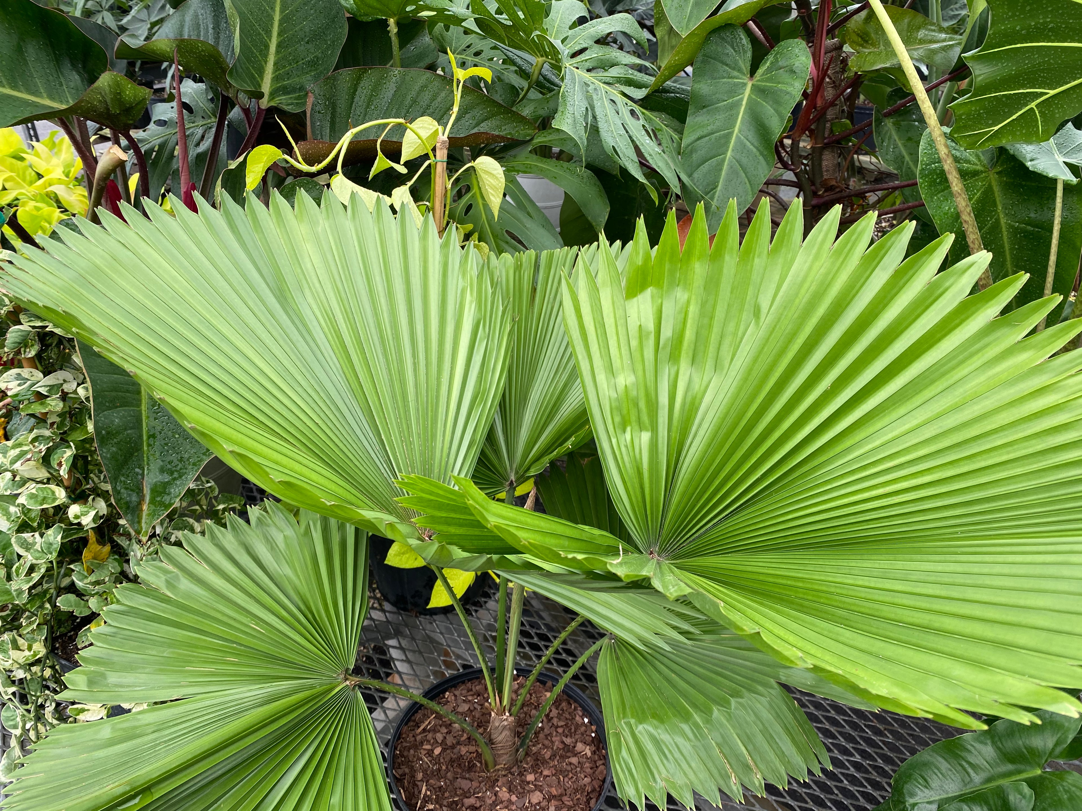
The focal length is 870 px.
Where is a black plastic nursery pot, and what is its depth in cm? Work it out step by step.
Location: (409, 582)
Edge pixels: (368, 561), (465, 603)
Size in pixels = sqrt((465 - 368)^2 + (603 - 561)^2) = 106 px
Physical size ≈ 14.2 cm
Distance = focal length * physical size / size in pixels = 870 * 14.2 / 106 = 116.5 cm
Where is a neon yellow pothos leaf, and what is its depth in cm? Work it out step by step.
Location: (490, 182)
Edge pixels: (484, 156), (498, 217)
Size in pixels = sqrt((498 - 484)^2 + (217 - 156)^2) = 63 px
Physical size ≈ 6.5 cm
Distance = focal length * physical size / size in pixels = 870 * 6.5 / 63 = 89.8 cm
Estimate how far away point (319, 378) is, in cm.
69.5
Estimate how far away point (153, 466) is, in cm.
87.3
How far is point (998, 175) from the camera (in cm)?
99.0
